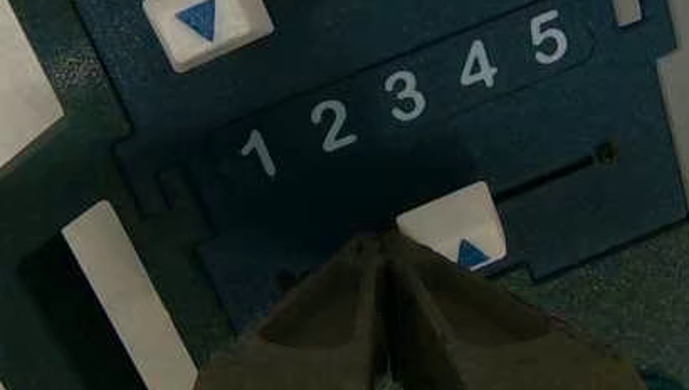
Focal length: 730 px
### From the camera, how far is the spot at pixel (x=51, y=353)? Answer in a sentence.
The camera is 14.7 cm from the spot at pixel (x=51, y=353).

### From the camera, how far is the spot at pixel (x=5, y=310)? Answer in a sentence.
The camera is 14.3 cm from the spot at pixel (x=5, y=310).

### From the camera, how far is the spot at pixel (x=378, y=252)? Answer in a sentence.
The camera is 12.8 cm from the spot at pixel (x=378, y=252).

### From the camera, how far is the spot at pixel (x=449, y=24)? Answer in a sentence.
The camera is 13.5 cm from the spot at pixel (x=449, y=24).

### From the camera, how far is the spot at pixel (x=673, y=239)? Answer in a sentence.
The camera is 15.9 cm from the spot at pixel (x=673, y=239).

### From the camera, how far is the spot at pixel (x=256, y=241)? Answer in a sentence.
The camera is 14.5 cm from the spot at pixel (x=256, y=241).

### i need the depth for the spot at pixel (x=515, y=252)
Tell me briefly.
Looks like 15.4 cm.

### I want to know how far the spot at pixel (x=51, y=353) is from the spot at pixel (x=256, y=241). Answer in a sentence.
I get 4.7 cm.

